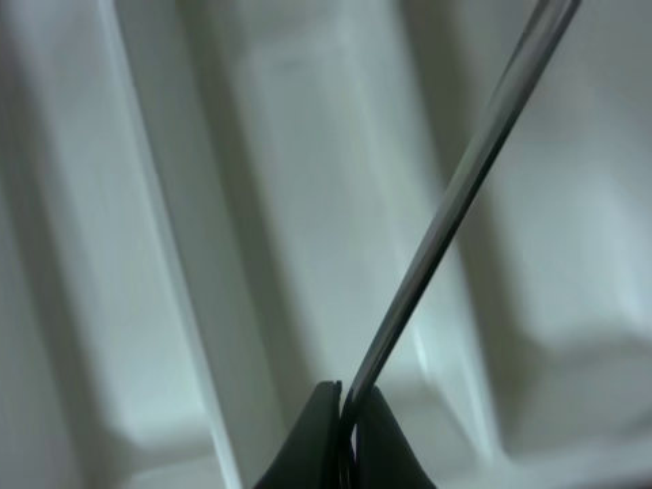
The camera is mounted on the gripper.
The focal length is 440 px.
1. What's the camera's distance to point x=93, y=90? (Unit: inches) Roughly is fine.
About 8 inches.
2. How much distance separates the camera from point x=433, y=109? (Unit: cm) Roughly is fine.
About 20 centimetres.
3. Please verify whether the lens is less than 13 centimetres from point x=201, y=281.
No.
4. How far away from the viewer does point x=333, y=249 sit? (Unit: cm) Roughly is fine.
About 21 centimetres.
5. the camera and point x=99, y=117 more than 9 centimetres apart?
Yes.
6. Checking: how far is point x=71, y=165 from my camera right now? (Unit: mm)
About 215 millimetres.
